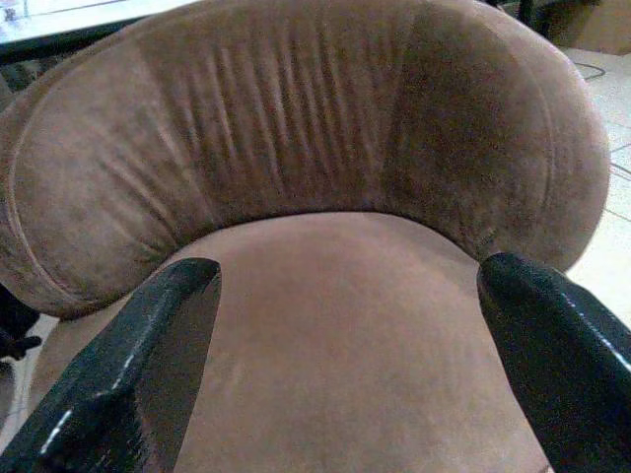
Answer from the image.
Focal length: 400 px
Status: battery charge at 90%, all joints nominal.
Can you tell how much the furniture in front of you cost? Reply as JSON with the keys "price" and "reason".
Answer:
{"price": null, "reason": "The price can't be told from a photo."}
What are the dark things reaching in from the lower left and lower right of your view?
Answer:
They look like the two fingers of my gripper.
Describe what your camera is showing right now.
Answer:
A brown, soft-looking upholstered chair with a curved backrest stands on a pale floor, with two dark gripper fingers in the foreground.
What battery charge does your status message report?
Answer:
My battery charge is reported as 90%.
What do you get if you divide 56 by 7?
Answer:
It's 8.
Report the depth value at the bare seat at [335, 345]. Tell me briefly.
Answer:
Looks like 48.2 cm.
